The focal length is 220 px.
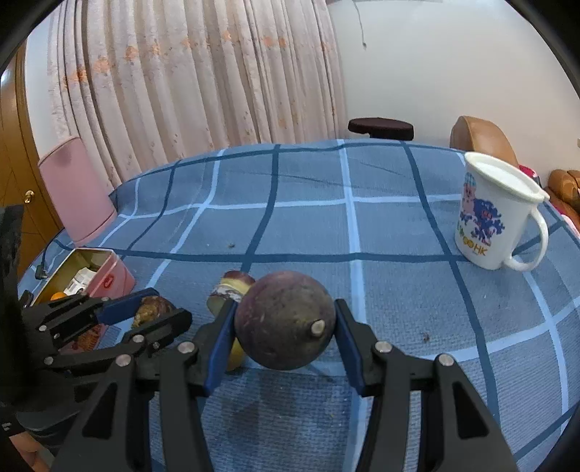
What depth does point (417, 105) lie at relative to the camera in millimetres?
1577

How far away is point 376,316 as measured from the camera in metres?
0.148

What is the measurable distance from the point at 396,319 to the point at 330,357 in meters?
0.057

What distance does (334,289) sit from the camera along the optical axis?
175 millimetres

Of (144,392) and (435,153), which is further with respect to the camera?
(435,153)

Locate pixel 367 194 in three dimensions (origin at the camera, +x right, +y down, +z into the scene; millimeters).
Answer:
(110, -71, 272)

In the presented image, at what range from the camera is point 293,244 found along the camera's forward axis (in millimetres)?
229

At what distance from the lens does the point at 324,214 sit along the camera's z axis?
261 mm

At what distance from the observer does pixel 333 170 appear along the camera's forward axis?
29.8 cm

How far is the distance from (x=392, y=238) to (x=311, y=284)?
149 millimetres

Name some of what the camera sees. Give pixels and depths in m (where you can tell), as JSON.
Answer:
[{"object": "pink chair", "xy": [73, 189]}, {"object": "white printed mug", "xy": [497, 218]}, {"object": "dark purple round fruit", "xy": [285, 320], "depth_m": 0.088}]

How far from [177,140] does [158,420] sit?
1240mm

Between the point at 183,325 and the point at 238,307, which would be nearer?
the point at 238,307

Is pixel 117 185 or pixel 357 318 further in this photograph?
pixel 117 185

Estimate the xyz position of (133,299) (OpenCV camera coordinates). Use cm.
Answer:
(-11.6, 3.9, 14.1)

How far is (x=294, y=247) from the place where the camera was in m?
0.224

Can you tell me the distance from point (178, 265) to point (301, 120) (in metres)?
1.829

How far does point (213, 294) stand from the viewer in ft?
0.510
